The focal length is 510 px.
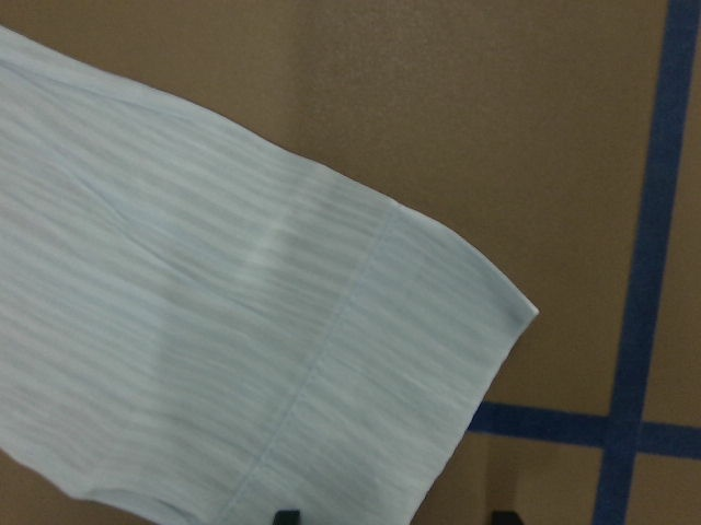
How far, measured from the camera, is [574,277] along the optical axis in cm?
15.1

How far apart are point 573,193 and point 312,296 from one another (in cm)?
8.4

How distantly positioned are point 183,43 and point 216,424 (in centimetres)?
11.5

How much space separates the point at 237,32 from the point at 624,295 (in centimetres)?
14.0

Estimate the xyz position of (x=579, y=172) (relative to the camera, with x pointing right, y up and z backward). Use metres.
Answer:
(0.068, 0.026, -0.150)

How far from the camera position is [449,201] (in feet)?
0.496

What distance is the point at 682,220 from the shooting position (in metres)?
0.150

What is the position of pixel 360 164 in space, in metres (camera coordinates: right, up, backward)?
(0.003, 0.029, -0.152)

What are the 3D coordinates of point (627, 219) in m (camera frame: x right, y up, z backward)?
(0.082, 0.012, -0.150)

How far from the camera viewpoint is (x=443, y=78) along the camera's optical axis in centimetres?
15.1

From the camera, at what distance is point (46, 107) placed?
15.2 centimetres

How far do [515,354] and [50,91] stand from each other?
0.160 metres

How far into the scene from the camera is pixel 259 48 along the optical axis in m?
0.151

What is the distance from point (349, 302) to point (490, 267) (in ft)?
0.141

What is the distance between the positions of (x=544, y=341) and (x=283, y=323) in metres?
0.079

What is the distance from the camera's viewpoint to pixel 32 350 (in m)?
0.153

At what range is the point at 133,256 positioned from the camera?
0.500ft

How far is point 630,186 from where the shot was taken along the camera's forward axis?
15.0 centimetres
